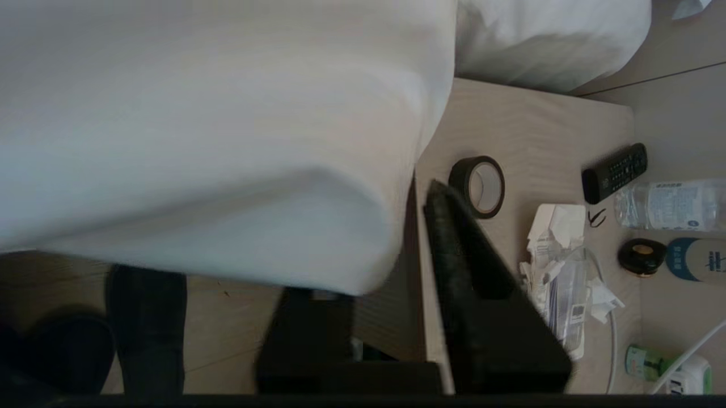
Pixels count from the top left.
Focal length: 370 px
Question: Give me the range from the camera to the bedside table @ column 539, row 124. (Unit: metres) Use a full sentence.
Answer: Relative to the camera, the bedside table @ column 539, row 124 sits at a depth of 0.400 metres.

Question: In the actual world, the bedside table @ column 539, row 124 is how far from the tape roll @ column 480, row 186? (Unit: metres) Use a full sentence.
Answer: Measured in 3D, the distance from the bedside table @ column 539, row 124 to the tape roll @ column 480, row 186 is 0.145 metres.

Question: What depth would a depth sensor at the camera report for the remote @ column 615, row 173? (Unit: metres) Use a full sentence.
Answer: The distance between the lens and the remote @ column 615, row 173 is 0.483 metres.

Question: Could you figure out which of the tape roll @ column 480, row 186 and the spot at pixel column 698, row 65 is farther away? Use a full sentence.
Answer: Of the pair the tape roll @ column 480, row 186 and the spot at pixel column 698, row 65, the one farther out is the spot at pixel column 698, row 65.

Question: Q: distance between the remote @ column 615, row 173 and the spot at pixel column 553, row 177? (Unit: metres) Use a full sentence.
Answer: The remote @ column 615, row 173 and the spot at pixel column 553, row 177 are 0.132 metres apart.

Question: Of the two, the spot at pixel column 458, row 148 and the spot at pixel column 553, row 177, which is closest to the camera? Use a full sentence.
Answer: For the spot at pixel column 458, row 148 versus the spot at pixel column 553, row 177, closer to the camera is the spot at pixel column 458, row 148.

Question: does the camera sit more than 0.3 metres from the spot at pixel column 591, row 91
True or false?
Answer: true

